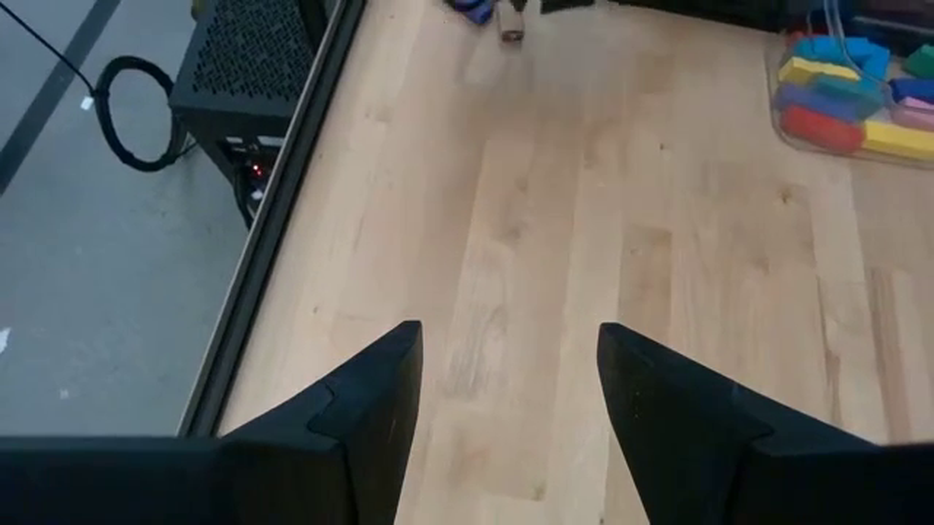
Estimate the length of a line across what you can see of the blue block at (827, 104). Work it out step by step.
Real span: about 8.0 cm
Edge pixels: (776, 95), (856, 110)
Span in the image = sqrt((856 - 776)^2 + (110 - 95)^2) = 81 px
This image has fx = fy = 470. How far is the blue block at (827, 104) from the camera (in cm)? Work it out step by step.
Distance = focal length * real span / span in the image = 470 * 8.0 / 81 = 46.4 cm
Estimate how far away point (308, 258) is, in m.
0.412
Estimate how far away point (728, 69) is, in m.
0.522
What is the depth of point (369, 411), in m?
0.066
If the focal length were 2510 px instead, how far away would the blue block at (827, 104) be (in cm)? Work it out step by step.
Distance = focal length * real span / span in the image = 2510 * 8.0 / 81 = 247.9 cm
